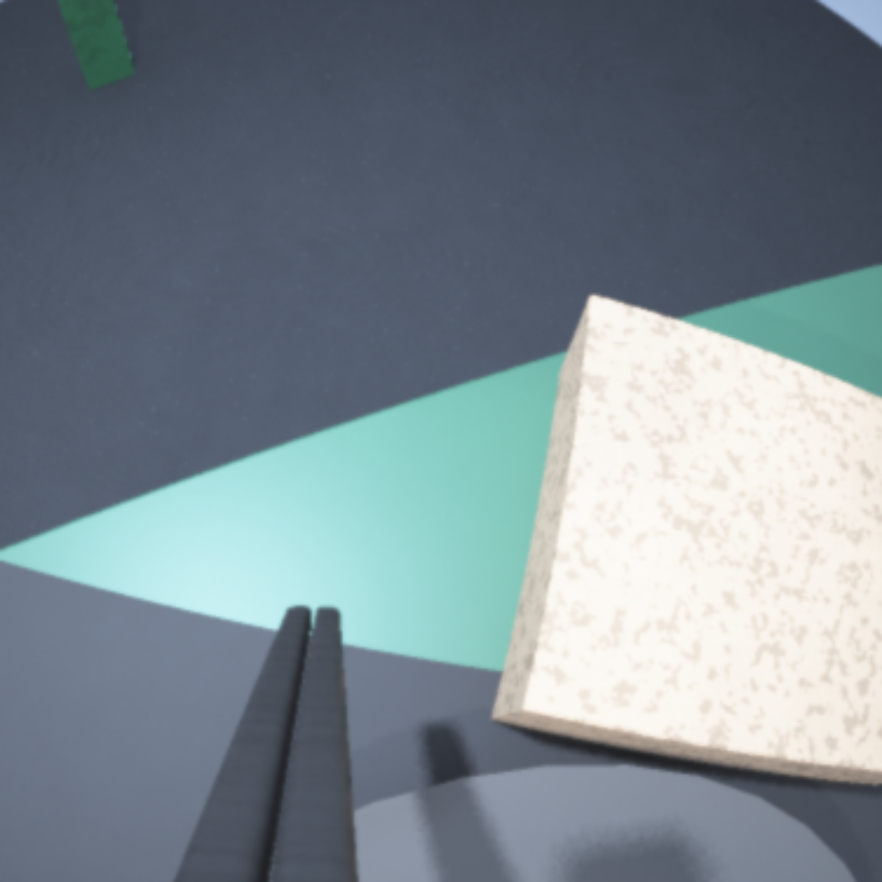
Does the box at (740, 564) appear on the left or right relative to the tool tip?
right

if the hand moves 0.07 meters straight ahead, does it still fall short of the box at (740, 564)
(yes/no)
no

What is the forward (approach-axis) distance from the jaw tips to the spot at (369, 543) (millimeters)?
87 millimeters

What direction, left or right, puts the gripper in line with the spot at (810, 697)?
right

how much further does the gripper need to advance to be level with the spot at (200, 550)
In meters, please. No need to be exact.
0.09 meters

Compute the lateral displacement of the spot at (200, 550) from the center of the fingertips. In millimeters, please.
left by 46 millimeters

